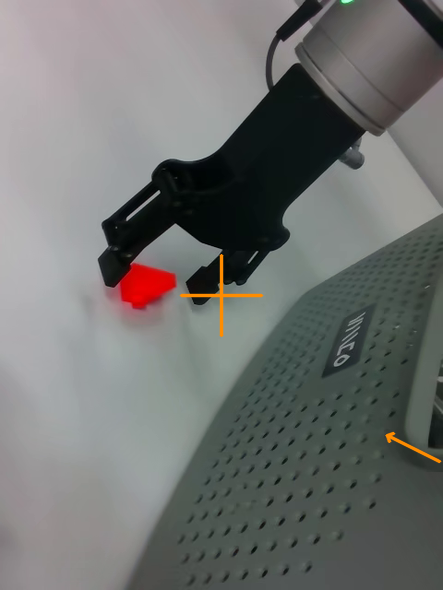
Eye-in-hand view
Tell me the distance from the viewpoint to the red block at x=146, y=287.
32.3 cm
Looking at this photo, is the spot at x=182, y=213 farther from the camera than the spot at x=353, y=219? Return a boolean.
False
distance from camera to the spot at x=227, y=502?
23.7 cm
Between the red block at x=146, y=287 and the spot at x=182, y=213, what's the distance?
7.9 cm
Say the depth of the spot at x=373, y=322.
27.4 cm
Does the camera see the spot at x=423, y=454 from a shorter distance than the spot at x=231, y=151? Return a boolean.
True
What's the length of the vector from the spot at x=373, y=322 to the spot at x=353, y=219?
30.6 cm
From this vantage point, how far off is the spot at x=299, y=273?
45.6 cm
